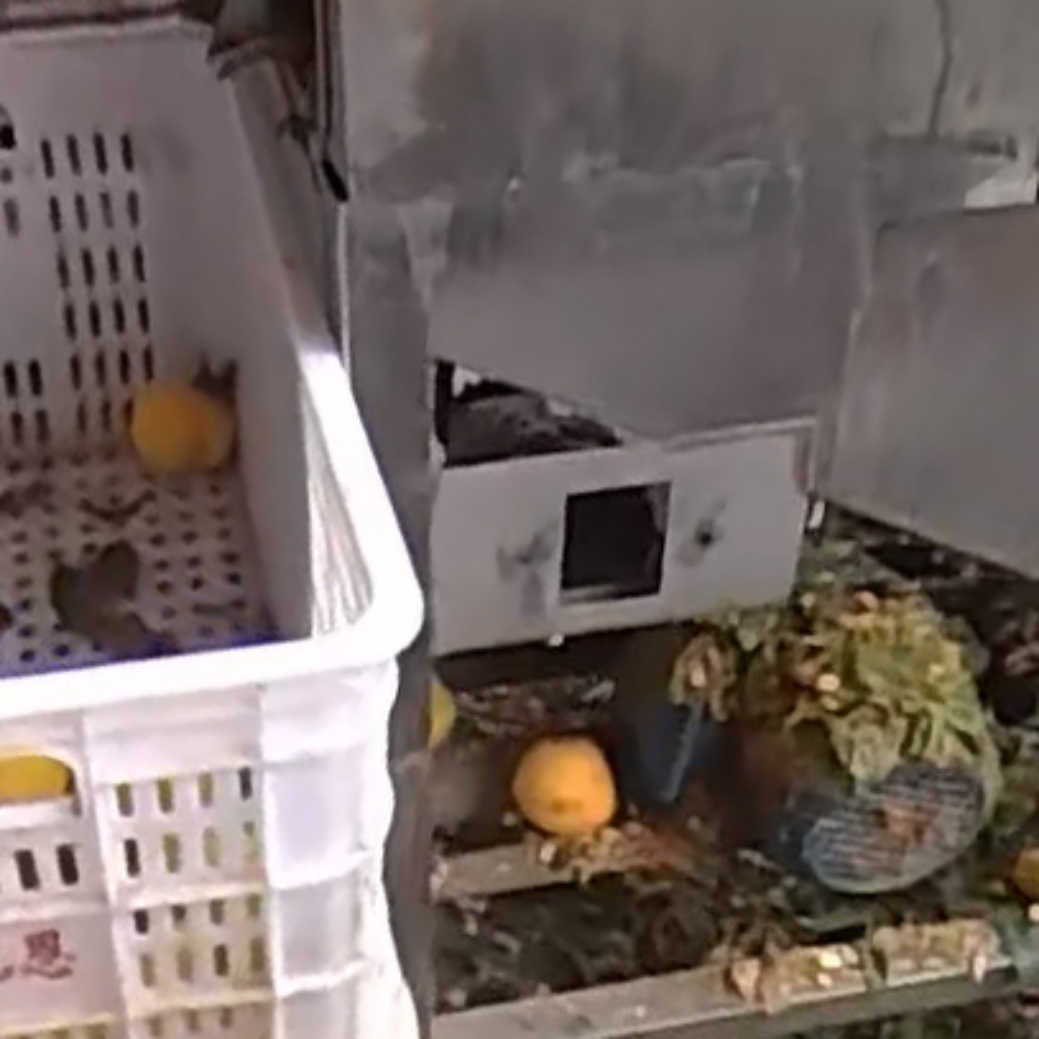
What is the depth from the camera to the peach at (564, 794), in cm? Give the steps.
Edge pixels: (511, 790), (618, 790)
Actual size across the line of sight ≈ 7.7 cm
Apparent size = 618 - 511 = 107 px
Focal length ≈ 1790 px
Depth = focal length × actual size / apparent size = 1790 × 7.7 / 107 = 128.8 cm
